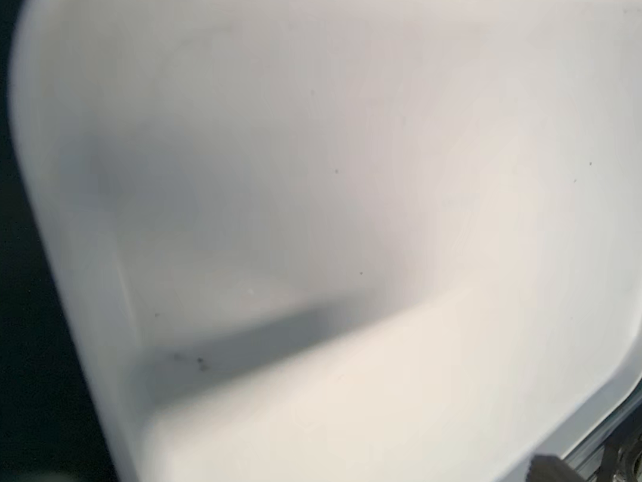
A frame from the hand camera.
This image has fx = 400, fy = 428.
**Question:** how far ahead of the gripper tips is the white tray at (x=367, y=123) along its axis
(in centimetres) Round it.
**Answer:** 3 cm

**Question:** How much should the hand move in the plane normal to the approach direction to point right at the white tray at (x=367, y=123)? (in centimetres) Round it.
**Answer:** right by 1 cm / up by 6 cm

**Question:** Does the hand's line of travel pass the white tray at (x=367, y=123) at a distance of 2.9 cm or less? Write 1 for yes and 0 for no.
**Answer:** 0

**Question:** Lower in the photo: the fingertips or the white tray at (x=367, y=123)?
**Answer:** the fingertips

